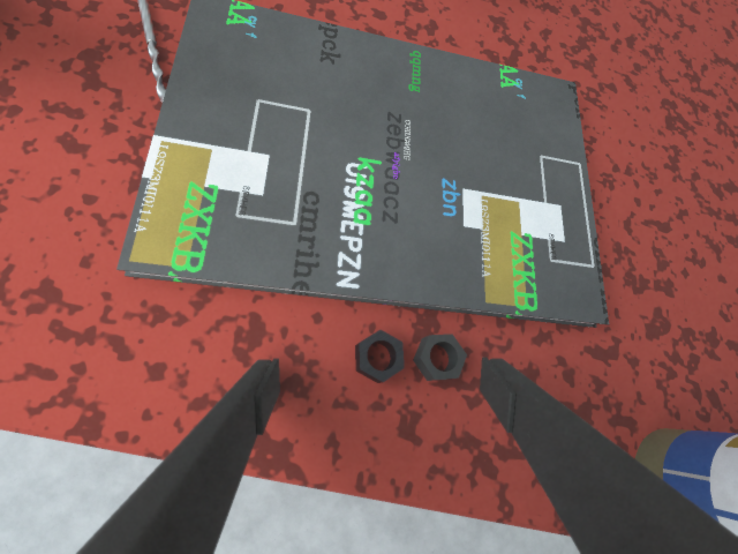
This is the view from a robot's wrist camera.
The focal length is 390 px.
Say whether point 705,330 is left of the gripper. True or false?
False.
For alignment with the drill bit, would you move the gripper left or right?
left
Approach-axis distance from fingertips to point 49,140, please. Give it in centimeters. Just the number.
3.6
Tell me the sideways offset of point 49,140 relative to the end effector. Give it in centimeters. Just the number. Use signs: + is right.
-14.6
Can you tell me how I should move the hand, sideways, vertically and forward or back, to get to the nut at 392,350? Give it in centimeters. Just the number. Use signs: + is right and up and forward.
(0.6, 0.6, 1.2)
